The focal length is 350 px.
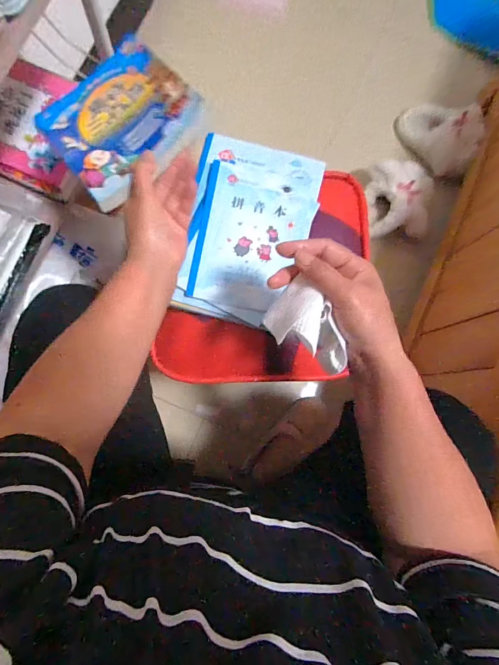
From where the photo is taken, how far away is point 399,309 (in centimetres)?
91.8

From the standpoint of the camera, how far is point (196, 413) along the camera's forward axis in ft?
2.720

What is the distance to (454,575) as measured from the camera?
29.9cm

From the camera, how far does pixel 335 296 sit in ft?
1.036

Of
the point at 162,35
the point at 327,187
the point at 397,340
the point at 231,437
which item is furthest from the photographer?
the point at 162,35

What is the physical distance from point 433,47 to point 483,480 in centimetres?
145.3

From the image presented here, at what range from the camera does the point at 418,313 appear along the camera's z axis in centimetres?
83.7

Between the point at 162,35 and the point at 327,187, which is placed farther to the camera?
the point at 162,35

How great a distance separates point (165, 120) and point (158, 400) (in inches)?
23.40

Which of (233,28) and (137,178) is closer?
(137,178)

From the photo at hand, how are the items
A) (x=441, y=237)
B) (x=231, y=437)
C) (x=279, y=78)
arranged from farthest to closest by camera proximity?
1. (x=279, y=78)
2. (x=441, y=237)
3. (x=231, y=437)

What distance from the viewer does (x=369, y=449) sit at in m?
0.357

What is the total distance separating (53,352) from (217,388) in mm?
551

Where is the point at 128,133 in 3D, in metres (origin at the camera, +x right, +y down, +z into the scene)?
(-0.140, -0.227, 0.408)

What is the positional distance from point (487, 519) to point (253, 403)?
1.751ft

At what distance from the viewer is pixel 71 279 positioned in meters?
0.675

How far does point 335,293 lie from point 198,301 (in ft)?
0.681

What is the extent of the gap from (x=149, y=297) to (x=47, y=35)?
0.585 metres

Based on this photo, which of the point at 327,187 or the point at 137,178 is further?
the point at 327,187

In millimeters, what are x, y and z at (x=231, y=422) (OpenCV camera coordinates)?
(-47, 218, 825)

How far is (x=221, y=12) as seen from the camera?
1267 mm

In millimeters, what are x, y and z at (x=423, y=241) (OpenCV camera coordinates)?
(442, -230, 950)

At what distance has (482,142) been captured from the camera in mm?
1009
